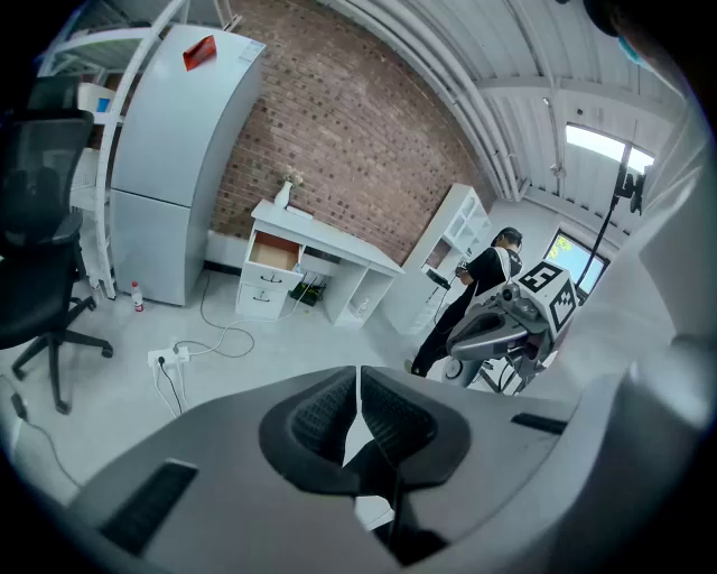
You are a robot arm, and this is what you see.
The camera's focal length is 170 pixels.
**Question:** From the camera, how far is the point at column 408, row 364?
**Answer:** 1.78 m.

**Question:** Am I right that the point at column 317, row 154 is closer to the camera than the point at column 471, row 148, or not? Answer yes or no.
**Answer:** Yes.

**Question:** If I'm looking through this camera, how far away is the point at column 463, row 170?
**Answer:** 2.12 m.

